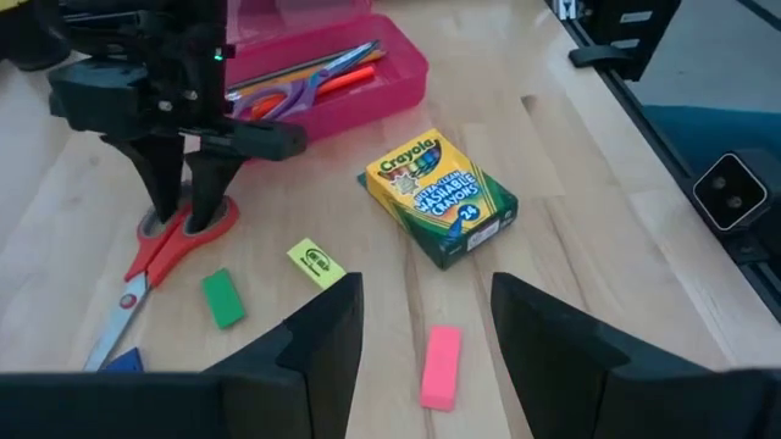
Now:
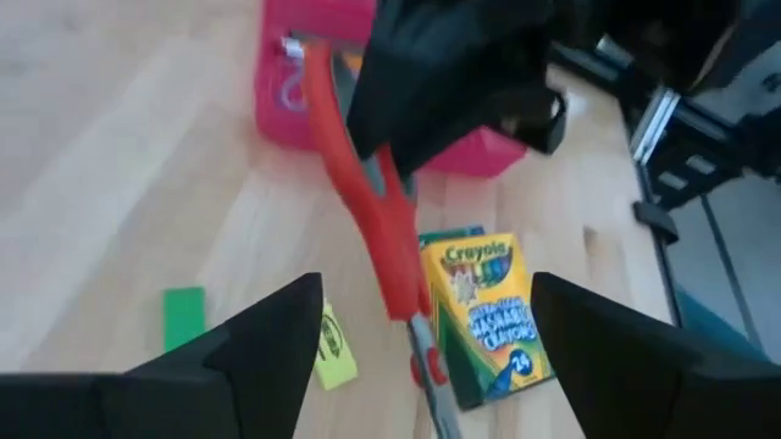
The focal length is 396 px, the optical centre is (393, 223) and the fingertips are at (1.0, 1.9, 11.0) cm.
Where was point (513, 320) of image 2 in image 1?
[454, 187]
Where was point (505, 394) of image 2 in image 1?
[460, 239]
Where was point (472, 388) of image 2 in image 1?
[432, 244]
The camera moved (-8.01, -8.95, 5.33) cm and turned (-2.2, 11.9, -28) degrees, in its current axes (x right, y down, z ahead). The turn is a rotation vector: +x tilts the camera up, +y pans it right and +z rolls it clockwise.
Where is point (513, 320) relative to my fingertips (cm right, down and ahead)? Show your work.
In image 1: (454, 187)
Lens distortion: small
With the camera's turn undone = (454, 187) rotated by (2.2, -11.9, 28) degrees = (388, 186)
Shift in y = 186 - 320 = -134 px
Pixels from centre = 186 - 223 = -37 px
Depth = (focal length × move down - pixels from centre × move ahead) / shift = (396 × (-8.95) - (-37) × 5.33) / (-134) = (-3544.2 - (-197.21)) / (-134) = -3346.99 / (-134) = 25.0 cm
Right of the camera = (x - centre x) × depth / focal length = (513 - 393) × 25.0 / 396 = 7.6 cm
Down from the camera = (y - centre y) × depth / focal length = (320 - 223) × 25.0 / 396 = 6.1 cm
Offset = (right, down, depth) - fingertips = (7.6, 6.1, 25.0) - (1.0, 1.9, 11.0) = (6.6, 4.2, 14.0) cm
Between the fingers? no
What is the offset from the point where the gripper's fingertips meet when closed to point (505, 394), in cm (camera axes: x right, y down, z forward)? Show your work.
In image 1: (460, 239)
Lens distortion: small
With the camera's turn undone = (460, 239) rotated by (2.2, -11.9, 28) degrees = (369, 234)
Shift in y = 234 - 394 = -160 px
Pixels from centre = 234 - 223 = 11 px
Depth = (focal length × move down - pixels from centre × move ahead) / shift = (396 × (-8.95) - 11 × 5.33) / (-160) = (-3544.2 - 58.63) / (-160) = -3602.83 / (-160) = 22.5 cm
Right of the camera = (x - centre x) × depth / focal length = (505 - 393) × 22.5 / 396 = 6.4 cm
Down from the camera = (y - centre y) × depth / focal length = (394 - 223) × 22.5 / 396 = 9.7 cm
Offset = (right, down, depth) - fingertips = (6.4, 9.7, 22.5) - (1.0, 1.9, 11.0) = (5.4, 7.8, 11.5) cm
Between the fingers? no
